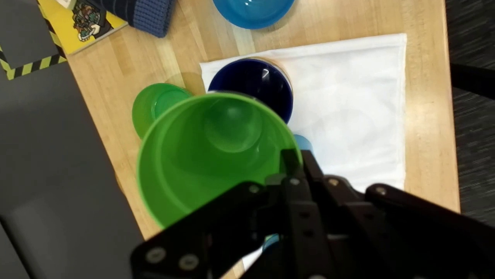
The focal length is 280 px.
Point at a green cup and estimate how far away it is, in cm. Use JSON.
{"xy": [160, 95], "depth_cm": 49.2}
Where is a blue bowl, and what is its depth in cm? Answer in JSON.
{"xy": [250, 14], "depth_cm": 42.8}
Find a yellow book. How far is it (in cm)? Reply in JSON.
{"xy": [83, 24], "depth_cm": 48.3}
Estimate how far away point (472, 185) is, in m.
1.388
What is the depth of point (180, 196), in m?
0.209
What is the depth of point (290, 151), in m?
0.162
